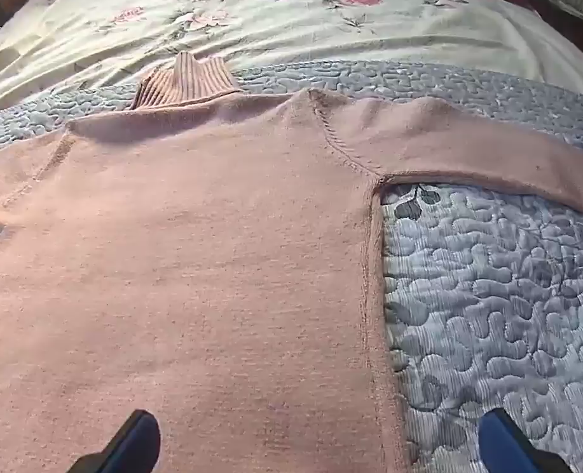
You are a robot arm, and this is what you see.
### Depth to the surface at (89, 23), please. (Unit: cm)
74.6 centimeters

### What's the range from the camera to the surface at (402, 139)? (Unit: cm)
41.1 centimeters

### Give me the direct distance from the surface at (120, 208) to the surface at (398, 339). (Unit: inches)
11.9 inches

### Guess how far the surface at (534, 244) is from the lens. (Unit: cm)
31.5 centimeters

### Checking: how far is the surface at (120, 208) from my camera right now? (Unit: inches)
15.1 inches

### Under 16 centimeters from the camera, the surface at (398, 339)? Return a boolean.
False

